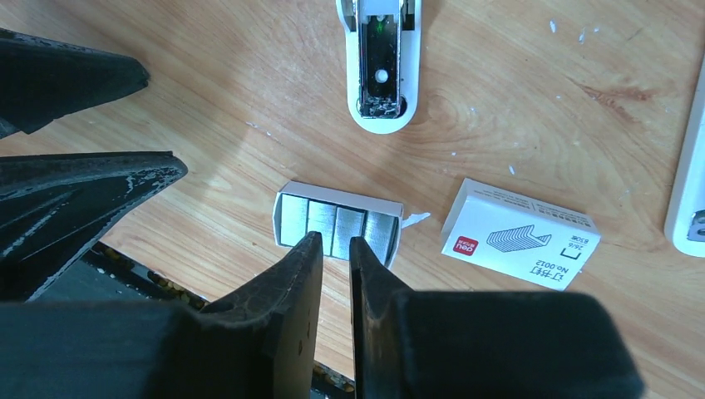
> What distance separates pixel (308, 49) from the camera?
0.143 m
> Pixel (119, 272): less than 0.1 m from camera? (Y/N)
N
> Checking: how far is pixel (462, 90) from my camera right now?
0.139 m
> Estimate the camera's range to pixel (91, 272).
0.224 m
